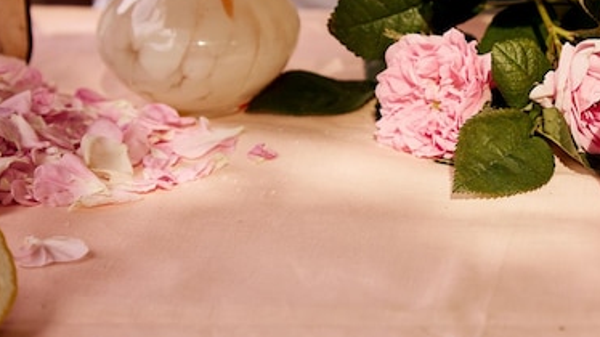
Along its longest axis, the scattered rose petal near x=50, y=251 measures 3.0 cm.
